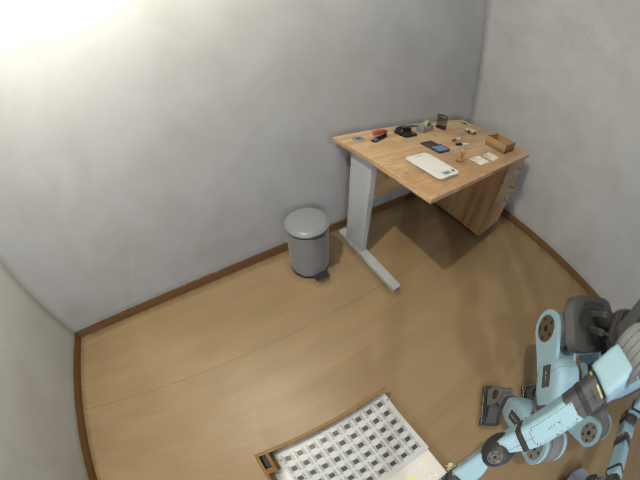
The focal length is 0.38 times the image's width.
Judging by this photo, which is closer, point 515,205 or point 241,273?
point 241,273

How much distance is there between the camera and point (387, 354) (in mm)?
1129

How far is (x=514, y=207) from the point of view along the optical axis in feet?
5.811

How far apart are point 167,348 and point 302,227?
3.513ft

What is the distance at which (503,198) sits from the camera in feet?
5.031

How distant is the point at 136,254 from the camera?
3.513 feet

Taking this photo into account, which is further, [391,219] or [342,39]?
[391,219]

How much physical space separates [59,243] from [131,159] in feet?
2.119

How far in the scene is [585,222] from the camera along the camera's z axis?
1120mm

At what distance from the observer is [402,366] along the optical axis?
1074 mm

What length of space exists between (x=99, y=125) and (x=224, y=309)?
3.888 feet

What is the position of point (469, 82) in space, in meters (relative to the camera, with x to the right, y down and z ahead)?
(1.296, -1.366, 1.517)

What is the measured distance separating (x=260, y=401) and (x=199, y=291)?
809mm

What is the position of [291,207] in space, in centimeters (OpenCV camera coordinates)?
(-17.4, -19.8, 146.9)

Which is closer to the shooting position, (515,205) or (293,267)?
(293,267)

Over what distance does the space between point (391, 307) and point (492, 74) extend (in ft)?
7.007

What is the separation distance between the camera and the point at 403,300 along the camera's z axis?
1357mm

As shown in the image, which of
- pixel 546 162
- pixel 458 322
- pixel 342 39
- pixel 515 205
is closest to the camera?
pixel 342 39

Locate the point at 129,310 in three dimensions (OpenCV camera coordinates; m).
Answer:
(-1.265, 0.468, 1.221)

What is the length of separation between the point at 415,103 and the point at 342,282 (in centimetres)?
131.7

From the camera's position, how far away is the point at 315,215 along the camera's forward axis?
1.322 metres

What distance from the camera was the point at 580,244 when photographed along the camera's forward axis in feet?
3.951

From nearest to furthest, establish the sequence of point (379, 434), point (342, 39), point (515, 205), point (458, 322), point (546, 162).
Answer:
point (379, 434) → point (342, 39) → point (458, 322) → point (546, 162) → point (515, 205)
